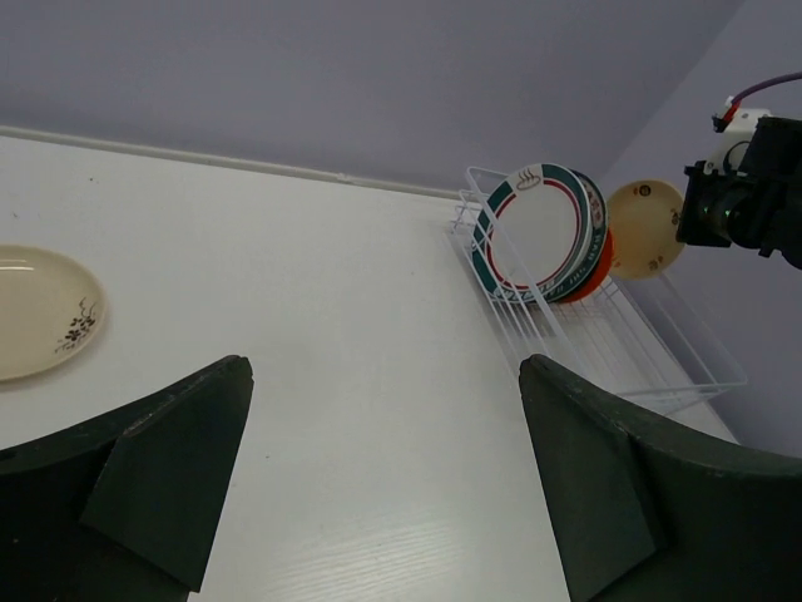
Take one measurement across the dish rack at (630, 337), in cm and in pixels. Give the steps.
Real size ~ 46.9 cm
Edge pixels: (451, 237), (706, 399)
Size in pixels = sqrt((706 - 451)**2 + (399 - 237)**2) = 302 px
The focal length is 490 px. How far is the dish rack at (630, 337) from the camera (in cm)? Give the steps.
Distance = focal length * real size / size in pixels = 490 * 46.9 / 302 = 76.1 cm
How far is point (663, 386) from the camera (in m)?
0.765
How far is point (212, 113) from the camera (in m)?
0.674
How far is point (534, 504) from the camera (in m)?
0.522
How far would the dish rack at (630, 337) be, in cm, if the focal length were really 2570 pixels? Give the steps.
Distance = focal length * real size / size in pixels = 2570 * 46.9 / 302 = 399.1 cm
